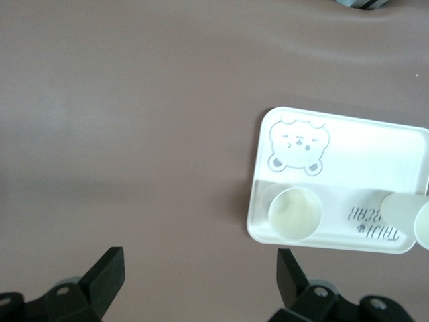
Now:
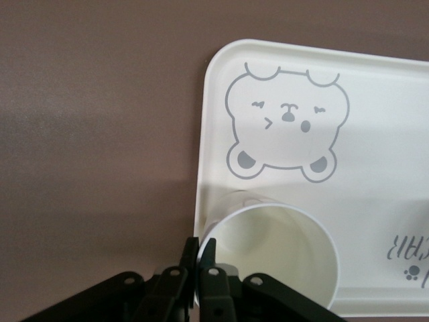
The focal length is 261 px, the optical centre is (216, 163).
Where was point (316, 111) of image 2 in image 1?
[313, 140]
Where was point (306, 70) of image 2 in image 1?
[309, 121]
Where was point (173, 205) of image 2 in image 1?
[240, 183]
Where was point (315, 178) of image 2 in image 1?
[311, 174]
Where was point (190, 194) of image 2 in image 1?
[248, 178]
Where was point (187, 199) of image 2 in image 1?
[247, 180]
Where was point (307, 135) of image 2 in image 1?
[308, 152]
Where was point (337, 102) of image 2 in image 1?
[323, 137]
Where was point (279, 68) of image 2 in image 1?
[296, 119]
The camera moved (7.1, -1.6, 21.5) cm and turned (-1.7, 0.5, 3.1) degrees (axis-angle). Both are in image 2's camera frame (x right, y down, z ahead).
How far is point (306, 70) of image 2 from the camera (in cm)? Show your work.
Match in image 1: (309, 121)
Lens distortion: small
Corrected for the turn = (309, 121) rotated by (1.7, -0.5, -3.1) degrees = (304, 108)
Disparity in y = 108 - 70 = 38 px
Pixels from centre = 108 - 163 = -55 px
Depth = (focal length * move down - pixels from centre * move ahead) / disparity = (261 * (-1.6) - (-55) * 21.5) / 38 = (-417.6 - (-1182.5)) / 38 = 764.9 / 38 = 20.1 cm
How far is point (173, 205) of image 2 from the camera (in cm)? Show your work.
Match in image 1: (240, 183)
Lens distortion: small
Corrected for the turn = (240, 183) rotated by (1.7, -0.5, -3.1) degrees = (239, 174)
Disparity in x = 239 - 173 = 66 px
Pixels from centre = 239 - 216 = 23 px
Depth = (focal length * move right - pixels from centre * move ahead) / disparity = (261 * 7.1 - 23 * 21.5) / 66 = (1853.1 - 494.5) / 66 = 1358.6 / 66 = 20.6 cm
